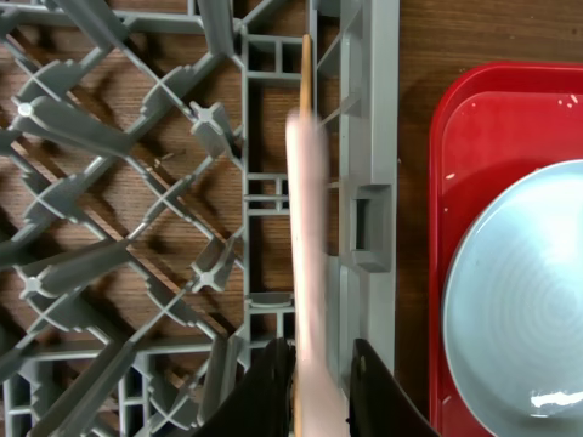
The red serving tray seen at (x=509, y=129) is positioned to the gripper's right.
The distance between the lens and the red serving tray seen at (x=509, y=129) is twenty-four centimetres.
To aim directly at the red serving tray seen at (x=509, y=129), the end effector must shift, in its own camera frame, up.
